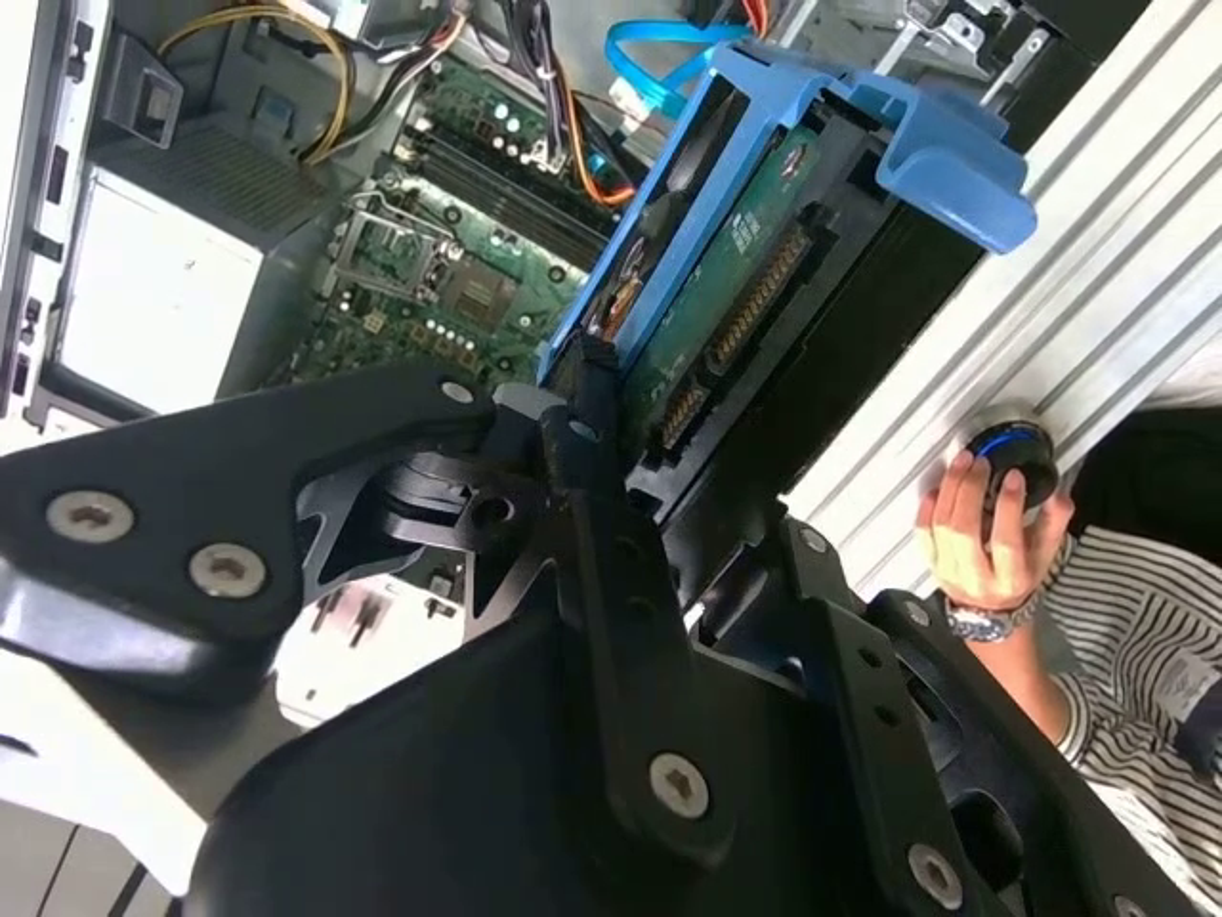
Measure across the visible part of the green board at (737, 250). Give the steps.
Physical size ≈ 5.7 cm
Edge pixels: (625, 424), (813, 134)
Apparent size = √((813 - 625)² + (424 - 134)²) = 346 px
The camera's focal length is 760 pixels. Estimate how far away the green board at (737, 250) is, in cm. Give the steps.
Distance = focal length × physical size / apparent size = 760 × 5.7 / 346 = 12.5 cm
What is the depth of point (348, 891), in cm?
5.2
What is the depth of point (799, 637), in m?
0.10
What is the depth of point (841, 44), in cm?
42.9
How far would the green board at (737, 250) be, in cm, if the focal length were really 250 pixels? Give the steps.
Distance = focal length × physical size / apparent size = 250 × 5.7 / 346 = 4.1 cm
